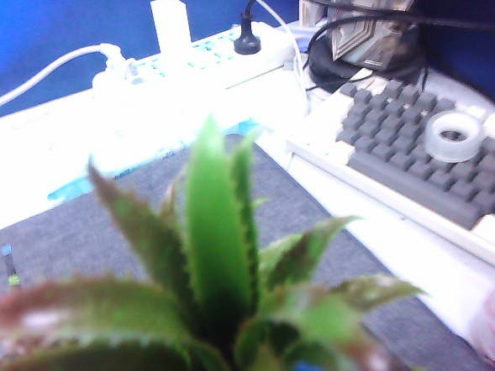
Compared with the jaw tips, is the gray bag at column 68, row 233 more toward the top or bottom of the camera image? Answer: The gray bag at column 68, row 233 is closer to the top edge than the jaw tips.
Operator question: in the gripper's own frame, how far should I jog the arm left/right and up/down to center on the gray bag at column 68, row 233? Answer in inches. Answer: It's 5.4in left and 4.8in down in the gripper's frame.
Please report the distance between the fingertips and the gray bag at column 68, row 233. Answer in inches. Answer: Around 10.2in to the gray bag at column 68, row 233.
